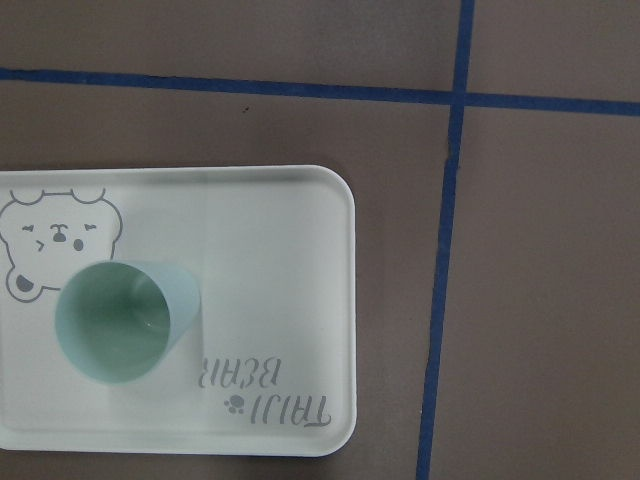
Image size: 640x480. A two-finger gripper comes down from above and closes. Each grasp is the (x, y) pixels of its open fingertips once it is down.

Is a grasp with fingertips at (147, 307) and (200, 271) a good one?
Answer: Yes

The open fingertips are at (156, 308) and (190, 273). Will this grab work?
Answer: Yes

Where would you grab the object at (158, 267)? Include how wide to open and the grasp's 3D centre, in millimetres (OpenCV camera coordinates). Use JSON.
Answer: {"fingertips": [[144, 314], [208, 276]], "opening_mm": 55, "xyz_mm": [-104, 41, 330]}

